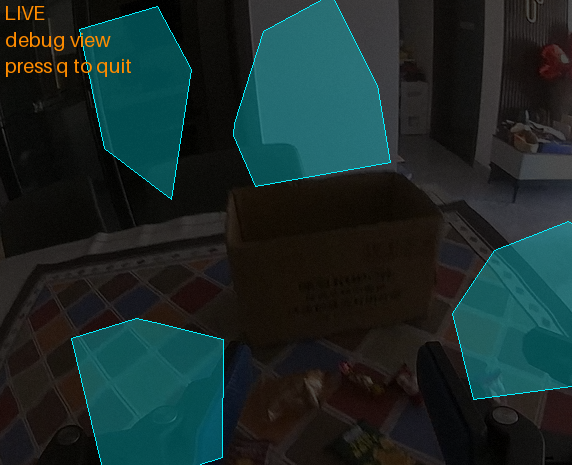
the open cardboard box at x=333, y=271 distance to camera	0.360 meters
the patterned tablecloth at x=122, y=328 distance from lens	0.475 meters
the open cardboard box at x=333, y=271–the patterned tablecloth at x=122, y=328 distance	0.336 meters
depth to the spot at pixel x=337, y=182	0.464 meters
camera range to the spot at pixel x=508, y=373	0.320 meters
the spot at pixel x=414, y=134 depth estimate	3.482 meters
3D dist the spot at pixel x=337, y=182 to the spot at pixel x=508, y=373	0.328 meters
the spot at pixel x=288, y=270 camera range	0.354 meters
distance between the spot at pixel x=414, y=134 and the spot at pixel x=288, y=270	3.585 meters
